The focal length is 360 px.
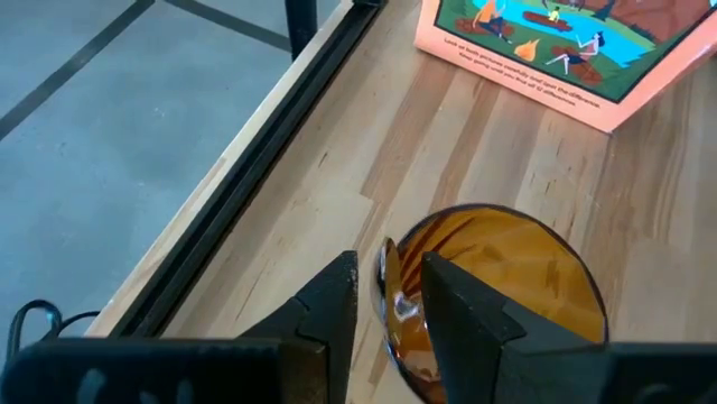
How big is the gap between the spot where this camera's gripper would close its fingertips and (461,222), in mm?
62

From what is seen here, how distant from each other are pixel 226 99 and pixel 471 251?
1421 mm

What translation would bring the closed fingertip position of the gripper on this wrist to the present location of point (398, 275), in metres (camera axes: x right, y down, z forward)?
(0.005, 0.009, 0.036)

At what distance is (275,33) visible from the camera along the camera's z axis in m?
1.555

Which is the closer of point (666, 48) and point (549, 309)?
point (549, 309)

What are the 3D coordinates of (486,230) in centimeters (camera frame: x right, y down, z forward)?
(5.6, 1.1, 16.2)

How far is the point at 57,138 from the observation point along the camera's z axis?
4.267ft

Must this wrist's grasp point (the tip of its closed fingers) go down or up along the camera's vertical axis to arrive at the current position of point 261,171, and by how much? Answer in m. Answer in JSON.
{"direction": "up", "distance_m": 0.045}

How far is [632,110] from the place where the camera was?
292mm

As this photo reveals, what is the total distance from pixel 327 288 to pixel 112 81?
5.670 feet

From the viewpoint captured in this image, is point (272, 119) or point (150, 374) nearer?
point (150, 374)

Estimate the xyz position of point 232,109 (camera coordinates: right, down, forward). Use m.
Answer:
(-0.488, -0.363, 1.375)

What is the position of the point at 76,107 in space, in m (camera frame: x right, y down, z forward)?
(-1.078, -0.371, 1.361)

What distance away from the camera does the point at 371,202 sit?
0.934 ft

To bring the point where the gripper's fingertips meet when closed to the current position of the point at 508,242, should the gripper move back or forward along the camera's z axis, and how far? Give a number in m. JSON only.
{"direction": "forward", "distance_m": 0.051}

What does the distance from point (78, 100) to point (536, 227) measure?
68.00 inches

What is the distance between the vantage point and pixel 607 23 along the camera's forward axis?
0.252 meters

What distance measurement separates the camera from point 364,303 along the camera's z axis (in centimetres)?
25.2

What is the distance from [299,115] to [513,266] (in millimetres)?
211

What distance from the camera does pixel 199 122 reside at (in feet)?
4.417

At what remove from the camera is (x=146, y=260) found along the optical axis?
0.826 ft

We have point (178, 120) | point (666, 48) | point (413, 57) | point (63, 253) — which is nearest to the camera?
point (666, 48)

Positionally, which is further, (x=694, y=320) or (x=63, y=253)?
(x=63, y=253)

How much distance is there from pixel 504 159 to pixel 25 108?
1765mm

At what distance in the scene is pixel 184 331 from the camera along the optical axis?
240 millimetres

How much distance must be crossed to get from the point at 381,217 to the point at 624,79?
21.6 cm

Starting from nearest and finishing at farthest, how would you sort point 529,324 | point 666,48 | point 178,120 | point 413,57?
point 529,324
point 666,48
point 413,57
point 178,120
